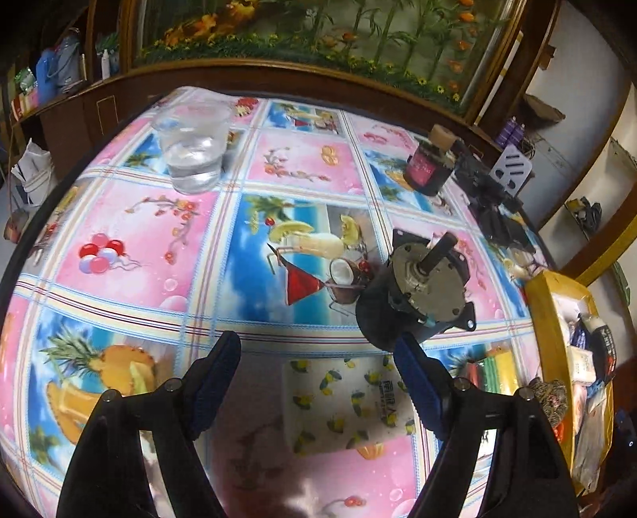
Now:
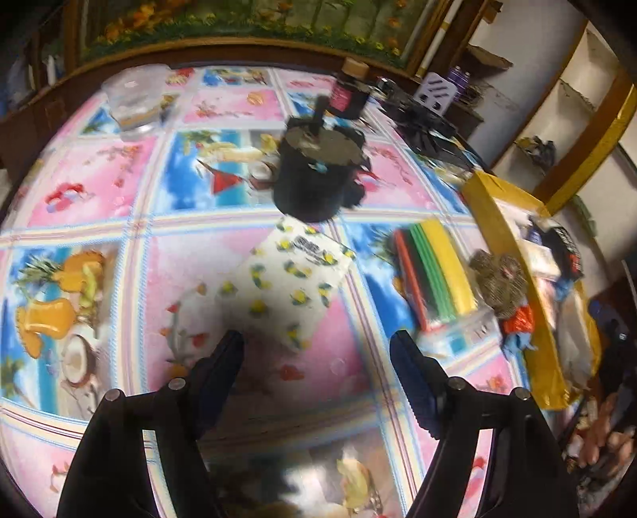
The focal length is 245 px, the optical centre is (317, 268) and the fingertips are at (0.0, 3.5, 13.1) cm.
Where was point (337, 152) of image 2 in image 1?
[446, 301]
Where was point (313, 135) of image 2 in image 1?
[424, 272]
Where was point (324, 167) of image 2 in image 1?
[433, 324]
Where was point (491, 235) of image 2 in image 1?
[544, 338]
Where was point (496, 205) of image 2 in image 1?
[554, 306]
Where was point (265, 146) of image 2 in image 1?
[346, 234]
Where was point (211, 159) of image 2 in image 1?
[284, 247]
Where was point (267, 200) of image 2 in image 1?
[350, 319]
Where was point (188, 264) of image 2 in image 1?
[260, 397]
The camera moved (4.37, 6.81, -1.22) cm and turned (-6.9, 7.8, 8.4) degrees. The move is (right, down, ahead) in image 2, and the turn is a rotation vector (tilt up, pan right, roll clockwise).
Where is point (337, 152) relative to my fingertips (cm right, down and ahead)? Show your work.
Same point in image 1: (446, 301)
Lens distortion: too large to triangulate
Estimated depth ≈ 15.1 cm
Right of the camera ≈ 1.4 cm
Down from the camera ≈ -7.7 cm
From the fingertips = (right, down, depth) − fingertips = (1.4, -7.7, 15.1) − (0.0, 3.5, 13.1) = (1.4, -11.2, 2.0) cm
Would the fingertips close on that exact spot? no
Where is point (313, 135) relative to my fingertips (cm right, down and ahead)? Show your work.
Same point in image 1: (424, 272)
Lens distortion: too large to triangulate
Estimated depth ≈ 14.9 cm
Right of the camera ≈ -0.2 cm
Down from the camera ≈ -9.0 cm
From the fingertips = (right, down, depth) − fingertips = (-0.2, -9.0, 14.9) − (0.0, 3.5, 13.1) = (-0.2, -12.5, 1.8) cm
Would the fingertips close on that exact spot? no
